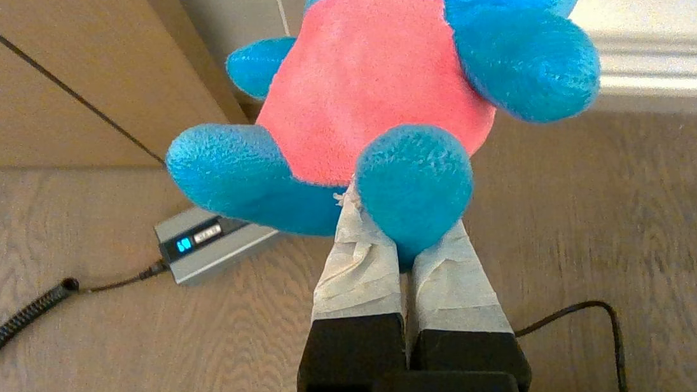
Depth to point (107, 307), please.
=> 65.8 centimetres
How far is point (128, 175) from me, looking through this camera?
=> 71.4 centimetres
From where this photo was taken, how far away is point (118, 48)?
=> 39.6 centimetres
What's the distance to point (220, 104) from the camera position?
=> 50.9 centimetres
